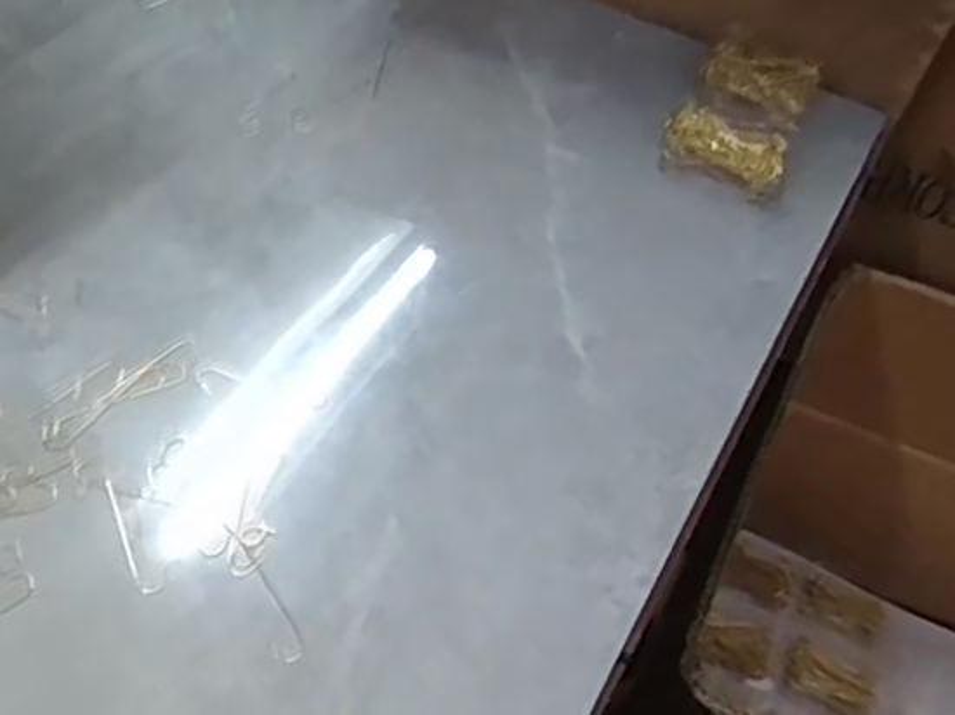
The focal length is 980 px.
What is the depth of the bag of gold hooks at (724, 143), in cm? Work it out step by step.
Endpoints: (663, 128), (783, 170)
Real size: about 7.5 cm
Size in the image = sqrt((783 - 663)^2 + (170 - 128)^2) = 127 px
Depth = focal length * real size / size in the image = 980 * 7.5 / 127 = 57.9 cm
